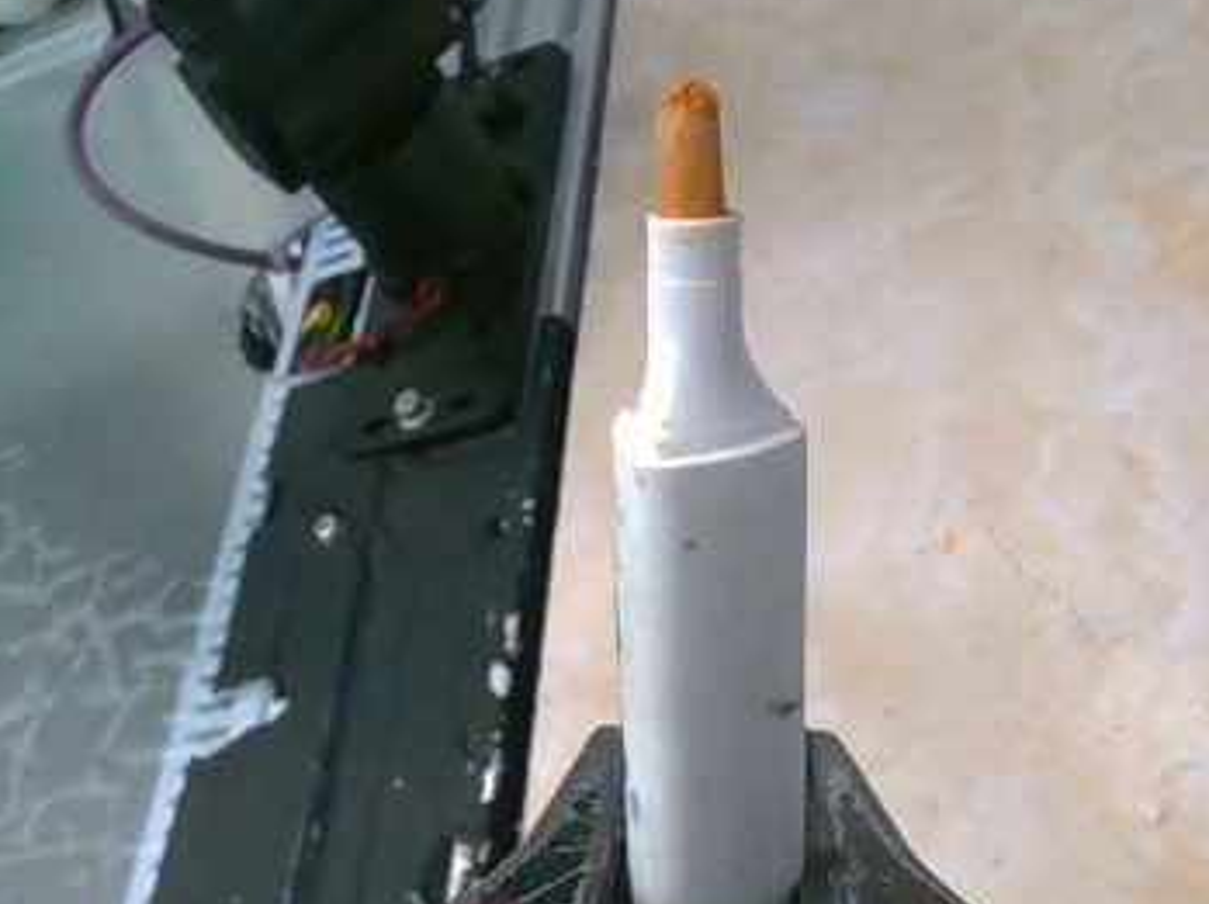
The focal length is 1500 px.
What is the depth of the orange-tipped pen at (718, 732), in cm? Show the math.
Physical size ≈ 1.2 cm
Edge pixels: (621, 732), (805, 732)
Size in pixels = 805 − 621 = 184 px
Distance from the camera = focal length × physical size ÷ size in pixels = 1500 × 1.2 ÷ 184 = 9.8 cm
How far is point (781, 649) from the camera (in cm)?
9.8
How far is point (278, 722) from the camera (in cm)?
46.6
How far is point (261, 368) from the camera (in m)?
0.573
